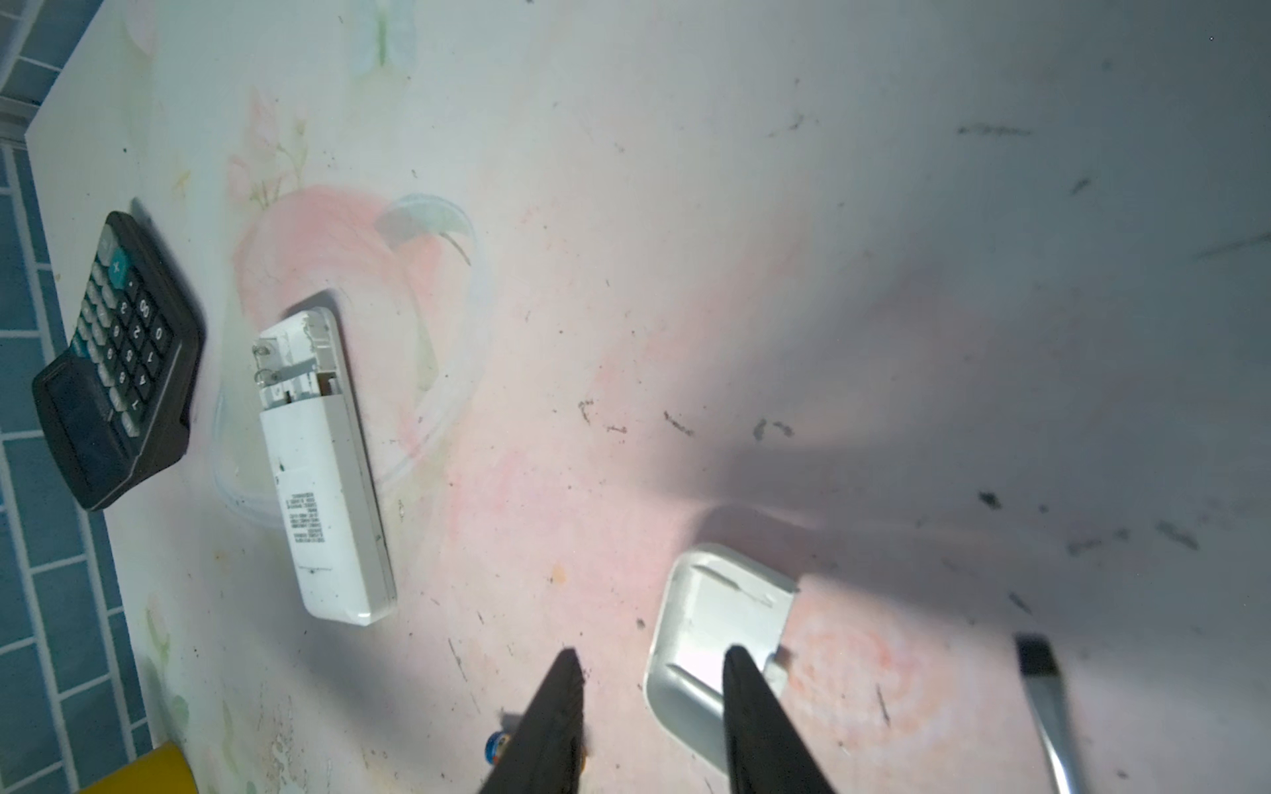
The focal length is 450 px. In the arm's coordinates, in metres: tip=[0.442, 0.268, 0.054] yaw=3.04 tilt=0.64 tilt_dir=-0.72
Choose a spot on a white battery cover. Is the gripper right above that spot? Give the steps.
White battery cover: at (715, 619)
Going straight down, the gripper lands at: (706, 598)
Error right in the image ≈ 0.004 m
Error up in the image ≈ -0.006 m
Image right, in the arm's axes = (cos(yaw), sin(yaw)) = (cos(3.04), sin(3.04)) = (-0.995, 0.101)
Image up, in the arm's axes = (-sin(yaw), cos(yaw)) = (-0.101, -0.995)
Move = error right * image right + error up * image up = 0.004 * (-0.995, 0.101) + (-0.006) * (-0.101, -0.995) = (-0.003, 0.006) m
Goal = tip + move = (0.442, 0.268) + (-0.003, 0.006) = (0.439, 0.274) m
Distance to move = sqrt((-0.003)^2 + 0.006^2) = 0.007 m
Lined up (within 0.02 m)? 0.007 < 0.02, so yes
